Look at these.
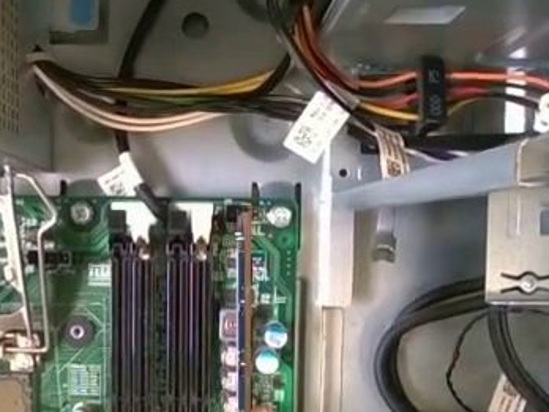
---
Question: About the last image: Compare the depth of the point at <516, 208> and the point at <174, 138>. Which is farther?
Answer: My answer is the point at <174, 138>.

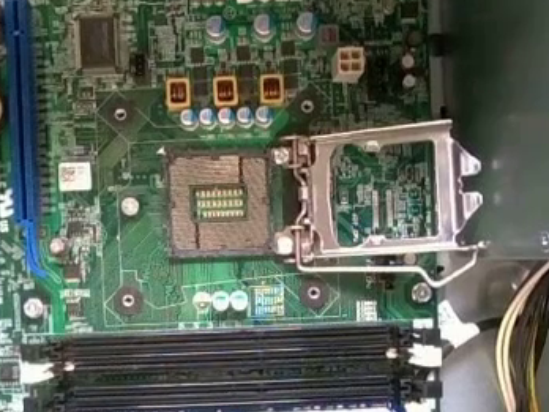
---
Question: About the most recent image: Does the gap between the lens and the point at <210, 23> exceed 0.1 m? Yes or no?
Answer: yes

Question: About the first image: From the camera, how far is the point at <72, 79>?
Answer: Somewhere near 0.211 m.

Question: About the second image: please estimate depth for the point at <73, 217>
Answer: It's 0.246 m away.

